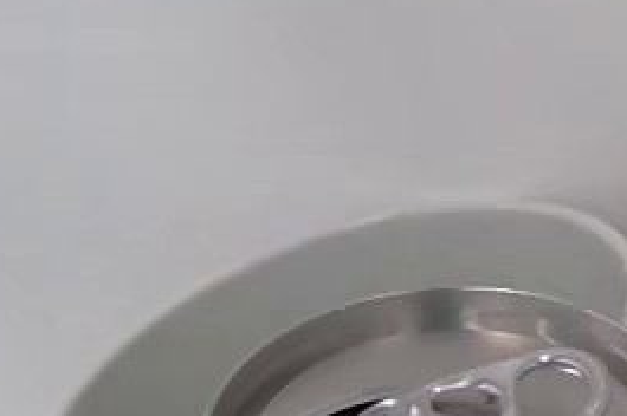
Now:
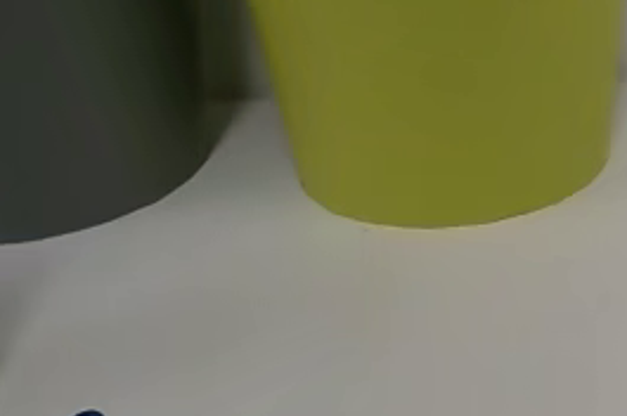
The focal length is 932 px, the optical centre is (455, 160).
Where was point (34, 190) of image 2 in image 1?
out of view
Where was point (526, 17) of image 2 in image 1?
out of view
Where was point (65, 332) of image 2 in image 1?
out of view
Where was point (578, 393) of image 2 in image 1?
out of view
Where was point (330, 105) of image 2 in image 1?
out of view
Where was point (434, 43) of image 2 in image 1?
out of view
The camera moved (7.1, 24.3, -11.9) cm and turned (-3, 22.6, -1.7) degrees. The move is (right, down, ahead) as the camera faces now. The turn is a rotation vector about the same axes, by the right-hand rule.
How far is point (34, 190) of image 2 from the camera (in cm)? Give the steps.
Match in image 1: out of view, so can't triangulate
Depth by eye ≈ 41.3 cm
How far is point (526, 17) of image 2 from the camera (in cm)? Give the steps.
Match in image 1: out of view, so can't triangulate
Depth by eye ≈ 36.6 cm
